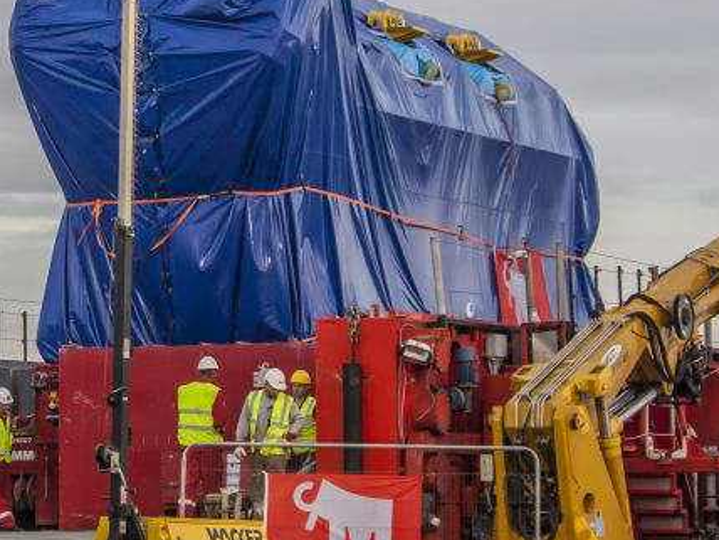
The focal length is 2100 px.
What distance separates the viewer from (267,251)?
28304 mm

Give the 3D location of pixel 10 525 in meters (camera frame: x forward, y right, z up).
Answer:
(27.84, -4.64, -3.41)

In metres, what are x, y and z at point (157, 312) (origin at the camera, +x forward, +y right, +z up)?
(29.36, -2.83, -0.59)

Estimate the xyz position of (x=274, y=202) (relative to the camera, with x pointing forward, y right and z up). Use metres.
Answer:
(28.61, -1.15, 0.91)

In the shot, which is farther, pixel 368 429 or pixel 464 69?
pixel 464 69

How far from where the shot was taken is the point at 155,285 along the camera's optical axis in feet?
96.3

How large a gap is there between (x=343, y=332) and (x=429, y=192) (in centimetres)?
999

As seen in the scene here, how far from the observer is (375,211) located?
30286 millimetres

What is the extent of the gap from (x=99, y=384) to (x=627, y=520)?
27.4 feet

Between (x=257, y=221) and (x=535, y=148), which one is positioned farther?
(x=535, y=148)

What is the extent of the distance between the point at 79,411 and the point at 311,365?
3.29 m

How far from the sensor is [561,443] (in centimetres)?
2167

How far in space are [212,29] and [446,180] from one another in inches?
223

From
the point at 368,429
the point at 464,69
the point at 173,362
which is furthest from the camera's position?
the point at 464,69

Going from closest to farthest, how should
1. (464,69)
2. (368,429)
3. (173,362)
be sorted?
(368,429)
(173,362)
(464,69)

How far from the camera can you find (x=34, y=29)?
29698 mm

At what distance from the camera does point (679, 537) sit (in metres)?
24.3

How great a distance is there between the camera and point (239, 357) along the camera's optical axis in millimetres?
27279

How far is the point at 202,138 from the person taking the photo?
94.4ft

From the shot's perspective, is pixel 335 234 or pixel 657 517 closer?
pixel 657 517

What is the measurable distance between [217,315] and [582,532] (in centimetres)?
854

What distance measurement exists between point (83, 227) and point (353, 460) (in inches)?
359

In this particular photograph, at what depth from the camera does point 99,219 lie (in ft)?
97.4
